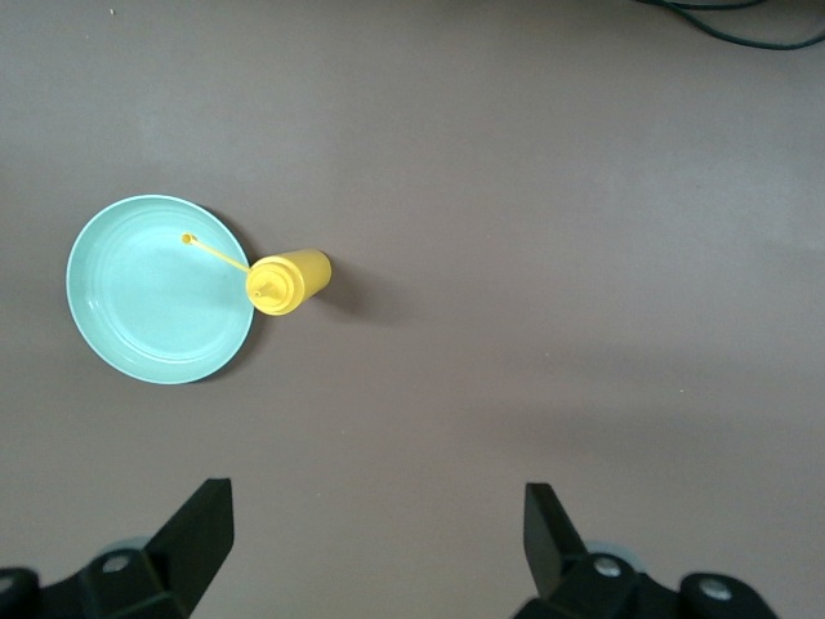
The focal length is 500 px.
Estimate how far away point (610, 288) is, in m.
0.532
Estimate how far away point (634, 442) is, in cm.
55.9
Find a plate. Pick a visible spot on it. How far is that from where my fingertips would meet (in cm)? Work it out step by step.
Where the fingertips would meet: at (382, 493), depth: about 16.4 cm
Plate: at (161, 308), depth: about 53.9 cm
Forward = object depth - fingertip depth = 53.9 - 16.4 = 37.5 cm
Right of the fingertips: about -26.5 cm
Down from the fingertips: about -6.3 cm
Distance = sqrt(forward^2 + right^2 + down^2) = sqrt(37.5^2 + (-26.5)^2 + (-6.3)^2) = 46.3 cm
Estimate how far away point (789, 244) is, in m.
0.521
